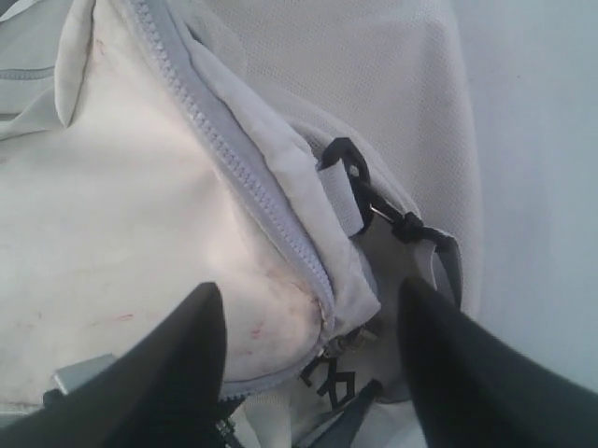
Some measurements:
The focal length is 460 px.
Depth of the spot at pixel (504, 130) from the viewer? I'd say 270 millimetres.
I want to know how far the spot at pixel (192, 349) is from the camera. It's 94 millimetres away.
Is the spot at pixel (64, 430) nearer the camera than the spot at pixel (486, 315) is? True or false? True.
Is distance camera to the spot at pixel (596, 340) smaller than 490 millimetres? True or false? True.
